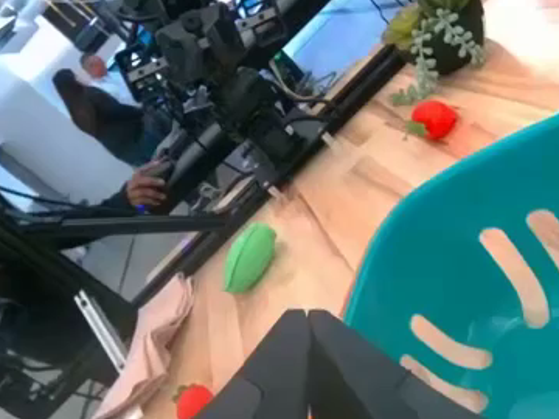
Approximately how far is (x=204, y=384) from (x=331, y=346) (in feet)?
1.525

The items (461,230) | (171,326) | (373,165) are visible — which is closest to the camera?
(461,230)

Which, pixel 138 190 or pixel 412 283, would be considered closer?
pixel 412 283

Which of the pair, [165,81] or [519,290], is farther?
[165,81]

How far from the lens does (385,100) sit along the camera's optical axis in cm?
68.3

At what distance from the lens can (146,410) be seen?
0.566 meters

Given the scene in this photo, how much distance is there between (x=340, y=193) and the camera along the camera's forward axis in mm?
589

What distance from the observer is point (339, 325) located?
0.094 m

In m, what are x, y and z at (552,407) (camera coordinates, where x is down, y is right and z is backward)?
(0.096, 0.132, -0.240)

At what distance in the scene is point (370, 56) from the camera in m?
0.820

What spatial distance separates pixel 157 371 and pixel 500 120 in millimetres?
440

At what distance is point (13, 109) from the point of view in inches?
172.24

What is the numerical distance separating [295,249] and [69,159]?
455.0cm

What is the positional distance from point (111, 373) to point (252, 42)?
51.5 centimetres

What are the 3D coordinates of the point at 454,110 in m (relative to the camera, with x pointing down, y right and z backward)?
(-0.097, 0.173, -0.508)

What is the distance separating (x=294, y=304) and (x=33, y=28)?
4631 millimetres

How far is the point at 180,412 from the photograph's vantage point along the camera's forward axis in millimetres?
446

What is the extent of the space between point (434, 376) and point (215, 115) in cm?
50.7

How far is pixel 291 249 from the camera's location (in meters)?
0.585

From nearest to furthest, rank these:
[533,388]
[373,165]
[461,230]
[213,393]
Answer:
[533,388], [461,230], [213,393], [373,165]

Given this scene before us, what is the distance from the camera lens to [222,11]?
52.9 cm

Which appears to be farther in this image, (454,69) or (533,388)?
(454,69)

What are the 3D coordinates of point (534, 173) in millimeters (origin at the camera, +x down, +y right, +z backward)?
(-17, 122, -245)
